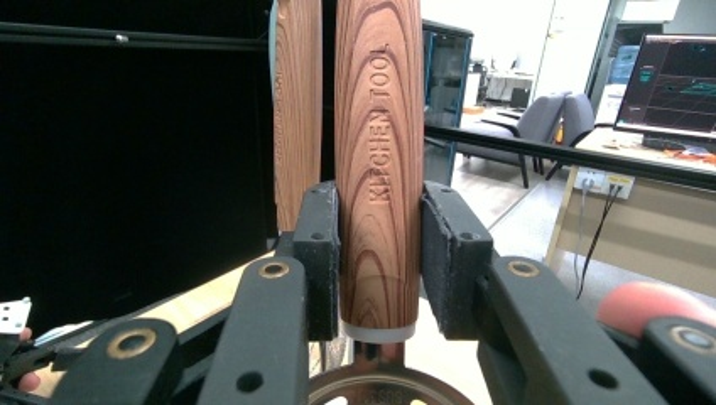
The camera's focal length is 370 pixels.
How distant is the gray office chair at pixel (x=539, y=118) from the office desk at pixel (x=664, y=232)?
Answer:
198.2 centimetres
